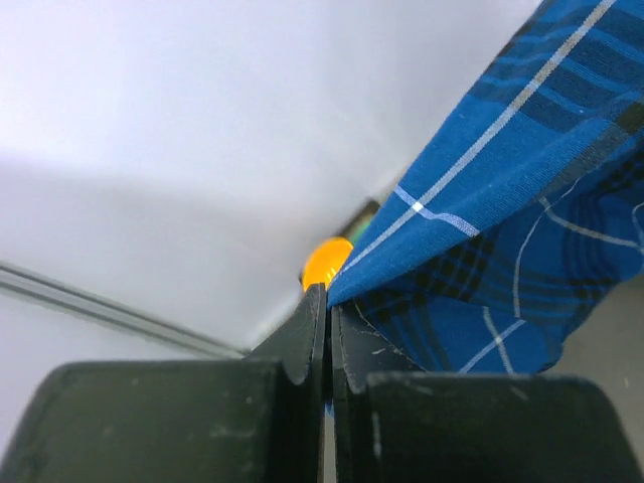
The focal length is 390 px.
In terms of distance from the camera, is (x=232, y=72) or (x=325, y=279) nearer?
(x=232, y=72)

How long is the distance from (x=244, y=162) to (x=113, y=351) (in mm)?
340

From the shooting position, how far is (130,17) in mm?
447

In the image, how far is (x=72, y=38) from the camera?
43.7cm

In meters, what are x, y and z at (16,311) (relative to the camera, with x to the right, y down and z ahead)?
(-0.402, 0.090, 0.503)

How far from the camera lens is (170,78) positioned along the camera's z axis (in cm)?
49.8

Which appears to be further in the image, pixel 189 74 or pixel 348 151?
pixel 348 151

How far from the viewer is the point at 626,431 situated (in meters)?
0.377

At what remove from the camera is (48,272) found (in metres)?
0.567

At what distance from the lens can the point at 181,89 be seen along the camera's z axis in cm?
50.9

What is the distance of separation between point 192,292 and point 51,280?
209mm

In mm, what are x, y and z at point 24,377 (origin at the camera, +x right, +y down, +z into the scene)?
(-349, 156, 448)

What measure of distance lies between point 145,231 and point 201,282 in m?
0.138

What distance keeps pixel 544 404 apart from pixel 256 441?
0.078 ft

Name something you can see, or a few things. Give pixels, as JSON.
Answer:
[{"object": "cloth", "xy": [523, 181]}]

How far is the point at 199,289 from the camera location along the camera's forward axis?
27.33 inches

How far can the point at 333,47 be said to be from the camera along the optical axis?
21.91 inches

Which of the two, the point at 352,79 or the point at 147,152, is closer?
the point at 147,152
